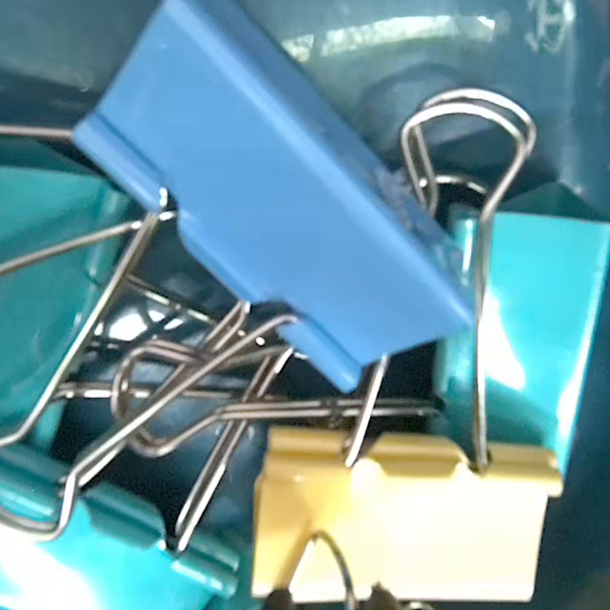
**Question:** Give me the longest visible dimension of the blue clip at [280, 185]. In mm, please.
**Answer:** Maybe 50 mm.

**Question:** Across, is the blue clip at [280, 185] bigger than 10 mm? True or false?
**Answer:** true

**Question:** Which of the blue clip at [280, 185] and the yellow binder clip at [406, 530] is at the greater distance from the camera?
**Answer:** The yellow binder clip sits farther back.

